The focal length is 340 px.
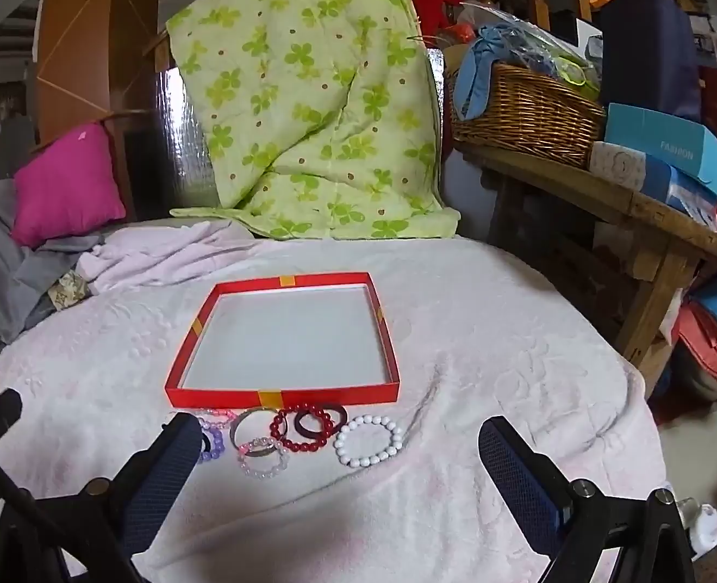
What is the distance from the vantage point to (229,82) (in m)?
0.880

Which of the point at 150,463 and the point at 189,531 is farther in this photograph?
the point at 189,531

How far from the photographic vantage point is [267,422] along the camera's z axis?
32.4cm

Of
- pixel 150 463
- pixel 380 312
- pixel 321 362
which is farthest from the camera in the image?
pixel 380 312

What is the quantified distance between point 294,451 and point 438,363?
0.705ft

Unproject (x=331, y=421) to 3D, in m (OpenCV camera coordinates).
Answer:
(-0.027, 0.133, 0.326)

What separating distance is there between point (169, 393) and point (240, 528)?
0.575 ft

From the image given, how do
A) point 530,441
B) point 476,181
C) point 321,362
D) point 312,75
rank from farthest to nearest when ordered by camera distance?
point 476,181 > point 312,75 > point 321,362 > point 530,441

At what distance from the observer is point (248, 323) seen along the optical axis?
0.479 metres

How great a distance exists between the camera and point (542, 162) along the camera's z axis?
585mm

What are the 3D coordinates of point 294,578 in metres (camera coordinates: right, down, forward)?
(-0.047, 0.224, 0.187)

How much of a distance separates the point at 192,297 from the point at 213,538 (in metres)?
0.457

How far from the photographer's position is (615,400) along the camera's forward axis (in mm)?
340

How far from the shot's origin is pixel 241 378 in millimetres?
378

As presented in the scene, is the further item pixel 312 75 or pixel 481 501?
pixel 312 75

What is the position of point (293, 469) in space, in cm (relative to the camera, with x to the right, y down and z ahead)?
(-5.9, 16.5, 27.6)

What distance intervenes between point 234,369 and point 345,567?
0.271 metres

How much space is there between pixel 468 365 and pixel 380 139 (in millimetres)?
817

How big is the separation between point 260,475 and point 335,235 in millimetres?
638

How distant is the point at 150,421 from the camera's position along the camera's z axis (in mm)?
310

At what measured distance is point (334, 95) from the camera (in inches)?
36.06

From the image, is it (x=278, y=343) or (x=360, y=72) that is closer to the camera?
(x=278, y=343)

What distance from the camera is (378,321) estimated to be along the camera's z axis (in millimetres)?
471
